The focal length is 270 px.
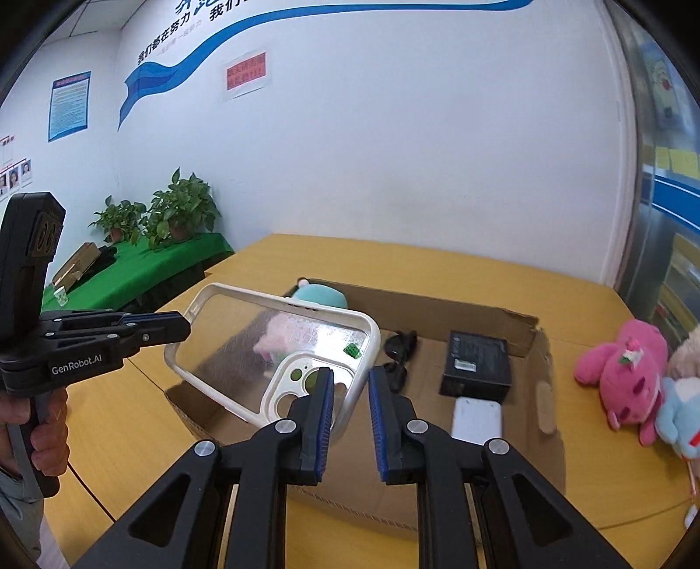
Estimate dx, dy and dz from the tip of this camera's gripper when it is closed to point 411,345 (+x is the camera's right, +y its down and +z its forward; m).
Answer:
(0.107, 0.036, 0.331)

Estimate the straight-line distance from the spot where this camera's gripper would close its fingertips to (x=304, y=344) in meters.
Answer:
0.048

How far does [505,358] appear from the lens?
1.174 ft

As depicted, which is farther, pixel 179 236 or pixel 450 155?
pixel 179 236

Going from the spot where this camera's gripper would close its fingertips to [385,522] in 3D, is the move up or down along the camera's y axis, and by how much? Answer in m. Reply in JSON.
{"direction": "down", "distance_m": 0.138}

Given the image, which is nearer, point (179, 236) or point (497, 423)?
point (497, 423)

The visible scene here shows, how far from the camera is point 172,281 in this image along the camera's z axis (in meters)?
1.085

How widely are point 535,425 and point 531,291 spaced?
47.7 centimetres

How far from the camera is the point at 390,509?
0.752 feet

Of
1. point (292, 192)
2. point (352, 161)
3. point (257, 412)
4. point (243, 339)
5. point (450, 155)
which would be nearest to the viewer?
point (257, 412)

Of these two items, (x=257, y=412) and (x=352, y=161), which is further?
(x=352, y=161)

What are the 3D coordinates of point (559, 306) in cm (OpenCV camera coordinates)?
(55.1, 0.7, 55.0)

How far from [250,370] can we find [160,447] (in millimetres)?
307

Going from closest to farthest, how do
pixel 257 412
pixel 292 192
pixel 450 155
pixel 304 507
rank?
pixel 257 412
pixel 304 507
pixel 450 155
pixel 292 192

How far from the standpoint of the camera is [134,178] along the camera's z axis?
1.392 meters

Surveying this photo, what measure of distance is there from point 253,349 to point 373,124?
859 mm

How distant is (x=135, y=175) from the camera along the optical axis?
1376mm

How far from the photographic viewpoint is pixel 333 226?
39.92 inches

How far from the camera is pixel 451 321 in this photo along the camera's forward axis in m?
0.456

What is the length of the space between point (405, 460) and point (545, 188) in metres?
0.901

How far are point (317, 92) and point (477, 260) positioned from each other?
0.817m

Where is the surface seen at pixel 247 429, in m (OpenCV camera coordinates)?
(-0.144, 0.177, 0.330)

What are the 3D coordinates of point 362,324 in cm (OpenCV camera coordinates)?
(0.7, 1.2, 15.4)

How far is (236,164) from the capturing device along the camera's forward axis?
3.376ft

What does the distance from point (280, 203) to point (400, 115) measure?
60.1 centimetres

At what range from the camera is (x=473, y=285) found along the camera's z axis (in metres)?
0.660

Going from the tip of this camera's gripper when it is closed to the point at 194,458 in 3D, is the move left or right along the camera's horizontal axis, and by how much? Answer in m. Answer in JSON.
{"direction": "left", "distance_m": 0.045}
